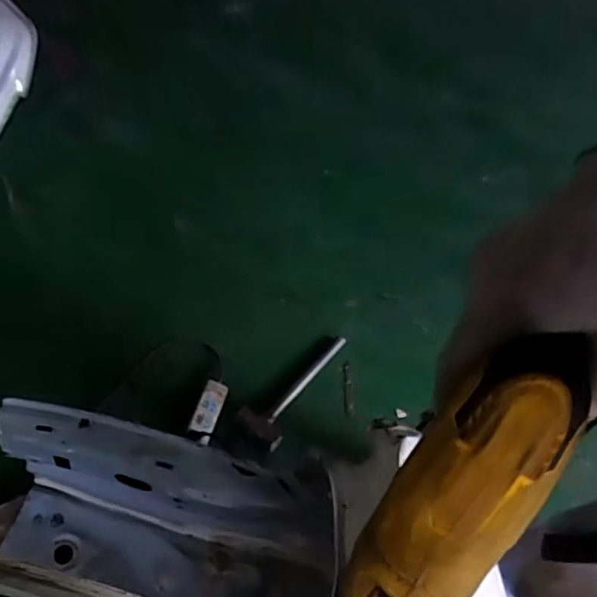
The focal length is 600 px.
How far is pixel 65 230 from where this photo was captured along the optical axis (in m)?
1.649

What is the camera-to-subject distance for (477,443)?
26.5 centimetres

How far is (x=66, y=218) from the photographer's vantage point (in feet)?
5.836

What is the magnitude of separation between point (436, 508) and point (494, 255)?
4.86 inches

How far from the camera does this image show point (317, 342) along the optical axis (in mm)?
1405

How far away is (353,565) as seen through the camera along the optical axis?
302 mm

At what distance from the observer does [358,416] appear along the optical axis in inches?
51.19

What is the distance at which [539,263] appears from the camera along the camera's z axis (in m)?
0.297

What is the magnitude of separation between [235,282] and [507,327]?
1.386 m

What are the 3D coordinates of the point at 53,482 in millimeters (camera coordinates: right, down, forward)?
(-500, 375, 1116)

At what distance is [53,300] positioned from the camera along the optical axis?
5.638 feet

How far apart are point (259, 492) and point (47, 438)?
13.70 inches

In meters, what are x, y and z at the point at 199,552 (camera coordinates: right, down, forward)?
(-0.177, 0.453, 0.993)

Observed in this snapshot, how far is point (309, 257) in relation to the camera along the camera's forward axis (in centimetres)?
166.5

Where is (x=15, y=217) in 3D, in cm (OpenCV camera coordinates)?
(-80.9, -22.1, 166.4)
